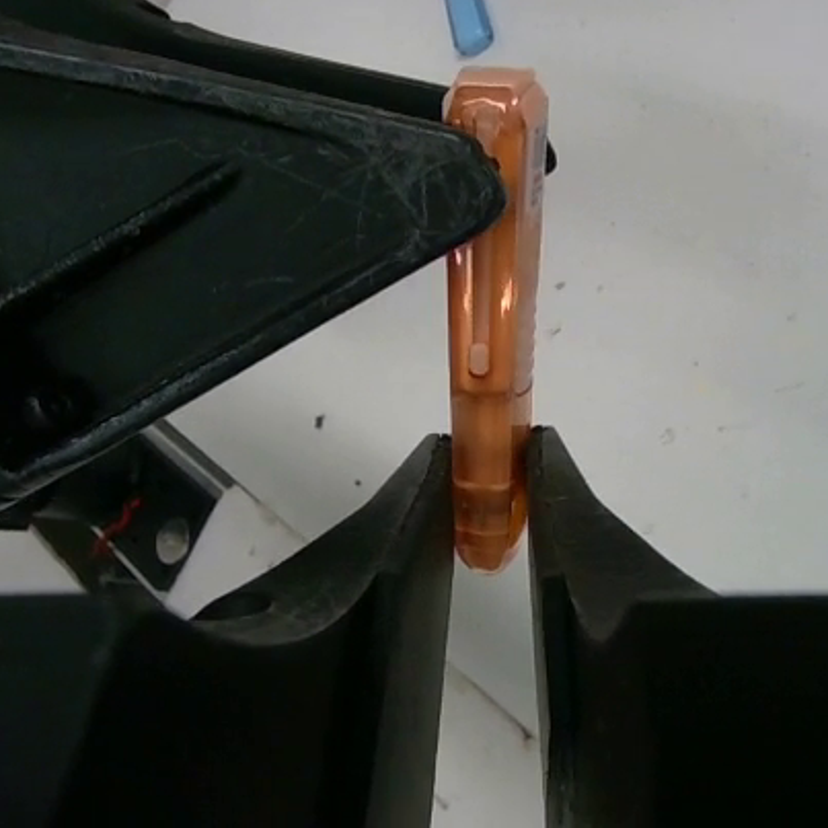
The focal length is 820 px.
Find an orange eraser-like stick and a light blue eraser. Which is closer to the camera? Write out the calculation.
Orange eraser-like stick: at (492, 103), depth ≈ 10.8 cm
Light blue eraser: at (469, 21), depth ≈ 53.4 cm
Compare the depths: 10.8 < 53.4
Closer: orange eraser-like stick
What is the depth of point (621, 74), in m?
0.479
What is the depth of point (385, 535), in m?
0.094
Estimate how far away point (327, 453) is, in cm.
50.7
